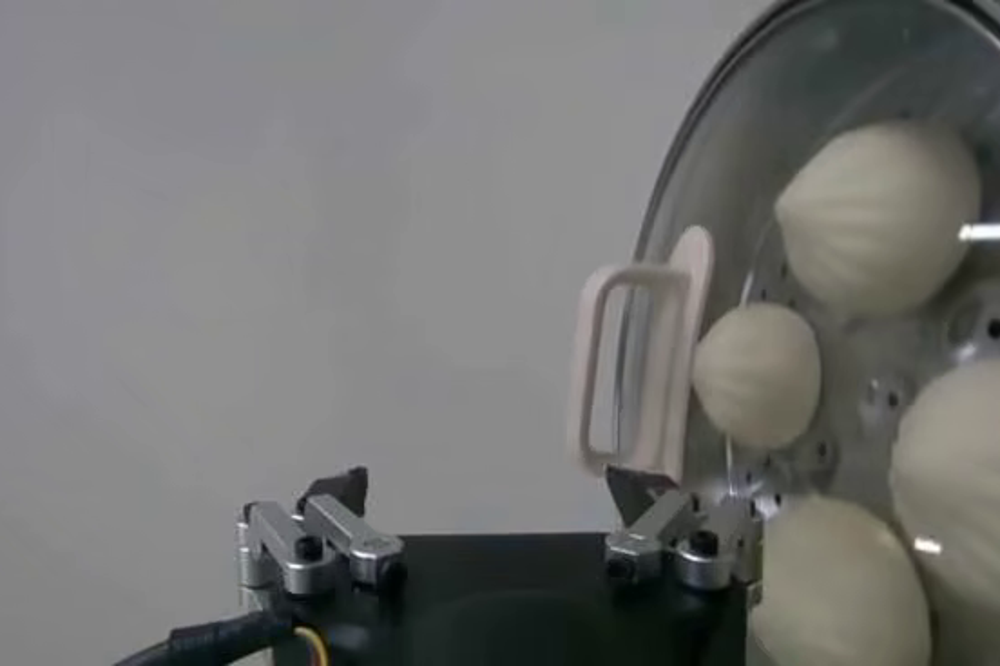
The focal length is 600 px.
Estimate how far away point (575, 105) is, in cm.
57.4
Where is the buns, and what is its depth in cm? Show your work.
Position in the image: (881, 218)
Edges: (819, 151), (947, 279)
Span in the image = √((947 − 819)² + (279 − 151)²) = 181 px
Physical span ≈ 6.9 cm
Distance from the camera = focal length × physical span / span in the image = 600 × 6.9 / 181 = 22.9 cm
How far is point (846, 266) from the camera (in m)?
0.23
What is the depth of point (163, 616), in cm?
62.4
